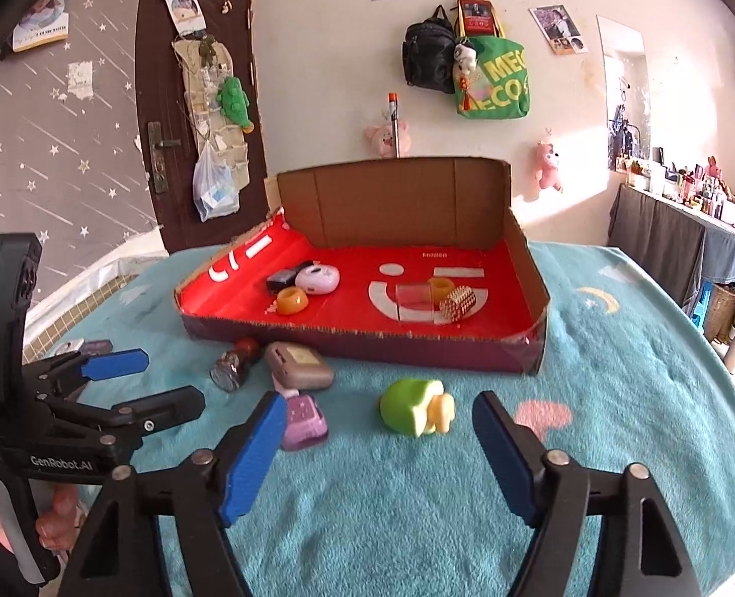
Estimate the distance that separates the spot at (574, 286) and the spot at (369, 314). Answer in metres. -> ~0.266 m.
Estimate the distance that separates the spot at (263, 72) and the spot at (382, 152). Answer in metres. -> ~0.811 m.
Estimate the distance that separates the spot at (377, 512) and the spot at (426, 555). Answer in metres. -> ~0.039 m.
